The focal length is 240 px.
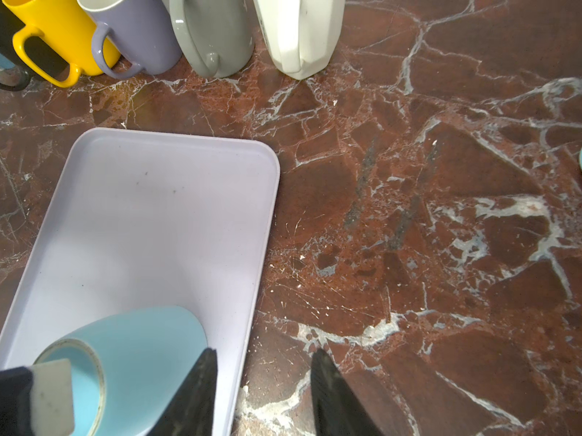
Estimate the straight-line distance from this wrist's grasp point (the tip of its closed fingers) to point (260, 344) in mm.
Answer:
139

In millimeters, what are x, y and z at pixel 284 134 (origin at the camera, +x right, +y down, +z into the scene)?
(-8, -84, 268)

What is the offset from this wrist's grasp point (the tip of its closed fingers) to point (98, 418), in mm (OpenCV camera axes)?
(-89, 49, 24)

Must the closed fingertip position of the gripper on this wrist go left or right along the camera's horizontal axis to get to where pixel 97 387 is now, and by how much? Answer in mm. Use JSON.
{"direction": "left", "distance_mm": 94}

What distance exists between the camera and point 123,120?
0.972ft

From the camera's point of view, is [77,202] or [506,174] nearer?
[506,174]

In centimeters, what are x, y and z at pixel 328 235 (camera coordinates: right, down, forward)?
(3.3, 1.6, 23.8)

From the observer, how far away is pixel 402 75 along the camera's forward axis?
27.1 cm

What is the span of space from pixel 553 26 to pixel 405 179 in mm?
195

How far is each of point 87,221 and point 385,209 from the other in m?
0.33

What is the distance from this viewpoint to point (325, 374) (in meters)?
0.08

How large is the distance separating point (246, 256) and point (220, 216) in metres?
0.05

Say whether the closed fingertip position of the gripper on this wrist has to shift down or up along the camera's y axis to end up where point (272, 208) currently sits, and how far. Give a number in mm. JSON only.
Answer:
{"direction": "up", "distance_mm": 60}

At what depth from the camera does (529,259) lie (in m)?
0.22

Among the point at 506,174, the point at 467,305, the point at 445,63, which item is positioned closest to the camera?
the point at 467,305

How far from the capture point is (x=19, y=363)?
0.755 ft

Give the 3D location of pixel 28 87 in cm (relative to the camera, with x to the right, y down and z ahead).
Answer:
(-40.5, -19.1, 33.2)

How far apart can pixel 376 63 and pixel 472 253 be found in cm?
19.9

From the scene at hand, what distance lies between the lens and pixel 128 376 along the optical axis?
138mm

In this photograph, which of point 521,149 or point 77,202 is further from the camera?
point 77,202

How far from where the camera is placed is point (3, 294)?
254 millimetres

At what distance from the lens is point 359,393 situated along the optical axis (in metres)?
0.21

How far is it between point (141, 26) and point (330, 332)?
348mm

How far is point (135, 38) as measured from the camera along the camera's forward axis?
253 millimetres

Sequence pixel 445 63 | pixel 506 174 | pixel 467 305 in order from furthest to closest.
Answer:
pixel 445 63, pixel 506 174, pixel 467 305

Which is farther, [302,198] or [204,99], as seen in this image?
[204,99]

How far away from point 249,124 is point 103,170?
0.19 m
